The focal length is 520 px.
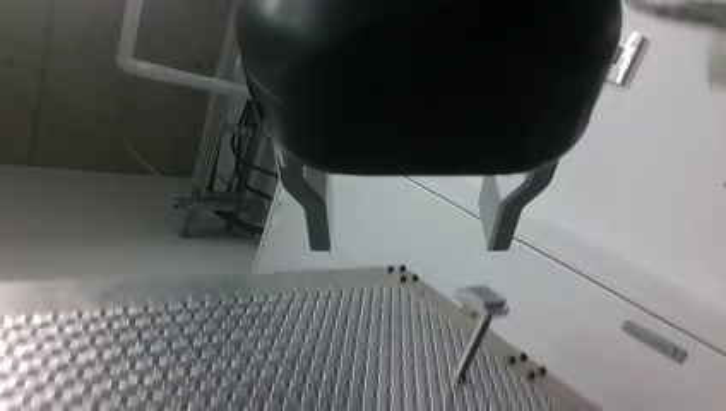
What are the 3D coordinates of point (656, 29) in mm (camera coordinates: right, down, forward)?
(626, -417, 1134)

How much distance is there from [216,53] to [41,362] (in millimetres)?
2470

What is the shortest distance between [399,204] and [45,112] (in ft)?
6.085

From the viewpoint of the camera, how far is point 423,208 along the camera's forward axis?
56.96 inches

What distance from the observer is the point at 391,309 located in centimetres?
71.4

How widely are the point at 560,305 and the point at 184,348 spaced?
90.3cm

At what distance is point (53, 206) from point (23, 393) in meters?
2.075

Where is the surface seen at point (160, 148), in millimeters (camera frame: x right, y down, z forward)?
(-1118, -394, 2795)

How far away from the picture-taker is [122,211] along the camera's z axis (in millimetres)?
2316

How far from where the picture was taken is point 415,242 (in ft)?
4.803

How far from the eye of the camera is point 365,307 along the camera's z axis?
2.264 ft

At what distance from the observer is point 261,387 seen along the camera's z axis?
469mm

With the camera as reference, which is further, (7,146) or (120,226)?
(7,146)

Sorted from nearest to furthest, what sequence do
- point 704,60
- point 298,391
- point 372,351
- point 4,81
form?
point 298,391, point 372,351, point 704,60, point 4,81

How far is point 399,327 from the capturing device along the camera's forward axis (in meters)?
0.671

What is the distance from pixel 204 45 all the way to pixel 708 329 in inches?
94.61

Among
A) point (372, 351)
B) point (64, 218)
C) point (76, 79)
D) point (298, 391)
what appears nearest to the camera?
point (298, 391)

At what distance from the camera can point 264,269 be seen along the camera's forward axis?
6.584ft

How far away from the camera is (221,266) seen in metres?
2.161

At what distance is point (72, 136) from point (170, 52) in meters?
0.619

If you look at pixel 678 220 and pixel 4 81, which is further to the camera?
pixel 4 81

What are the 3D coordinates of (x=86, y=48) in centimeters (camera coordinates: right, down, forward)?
(-128.2, -78.5, 237.0)

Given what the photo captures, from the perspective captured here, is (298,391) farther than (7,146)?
No
